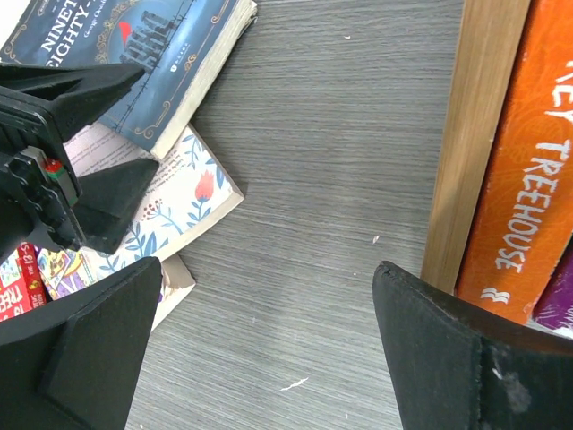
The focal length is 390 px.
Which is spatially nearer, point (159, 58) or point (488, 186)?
point (488, 186)

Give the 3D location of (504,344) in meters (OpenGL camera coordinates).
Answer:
(0.039, -0.023, -0.071)

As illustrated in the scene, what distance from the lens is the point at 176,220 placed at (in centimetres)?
28.1

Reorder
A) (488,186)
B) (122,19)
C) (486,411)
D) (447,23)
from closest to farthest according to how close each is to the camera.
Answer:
1. (486,411)
2. (488,186)
3. (447,23)
4. (122,19)

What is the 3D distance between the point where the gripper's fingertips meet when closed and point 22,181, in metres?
0.137

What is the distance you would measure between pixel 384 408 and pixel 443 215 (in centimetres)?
19.8

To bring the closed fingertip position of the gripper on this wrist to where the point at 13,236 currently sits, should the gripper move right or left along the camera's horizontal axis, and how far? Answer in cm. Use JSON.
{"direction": "left", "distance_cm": 14.1}

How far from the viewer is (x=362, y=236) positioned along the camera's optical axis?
272 mm

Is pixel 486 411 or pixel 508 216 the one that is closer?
pixel 486 411

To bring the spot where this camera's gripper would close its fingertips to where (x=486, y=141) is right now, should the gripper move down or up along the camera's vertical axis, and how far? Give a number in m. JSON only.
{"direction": "up", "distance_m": 0.037}

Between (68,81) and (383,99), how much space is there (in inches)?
7.78

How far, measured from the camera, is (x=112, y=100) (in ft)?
0.721

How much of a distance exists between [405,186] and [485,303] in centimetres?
13.8

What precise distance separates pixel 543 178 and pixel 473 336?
4.6 cm

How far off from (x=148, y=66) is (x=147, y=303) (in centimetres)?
22.8

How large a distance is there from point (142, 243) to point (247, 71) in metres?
0.158

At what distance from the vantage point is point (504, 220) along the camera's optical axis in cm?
10.9

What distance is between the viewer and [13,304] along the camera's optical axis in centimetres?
36.9

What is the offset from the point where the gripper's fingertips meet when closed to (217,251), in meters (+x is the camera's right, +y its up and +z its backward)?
(-0.048, -0.010, -0.167)

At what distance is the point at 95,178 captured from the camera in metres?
0.284

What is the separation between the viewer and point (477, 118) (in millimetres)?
91

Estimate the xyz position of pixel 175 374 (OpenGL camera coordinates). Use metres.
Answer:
(-0.096, -0.138, -0.328)

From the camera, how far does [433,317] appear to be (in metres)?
0.095

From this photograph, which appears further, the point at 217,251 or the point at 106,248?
the point at 217,251

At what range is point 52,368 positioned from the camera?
0.075m

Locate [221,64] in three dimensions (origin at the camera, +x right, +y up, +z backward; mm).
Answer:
(-50, 117, -299)

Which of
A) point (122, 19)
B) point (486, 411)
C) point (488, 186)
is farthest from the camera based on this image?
point (122, 19)
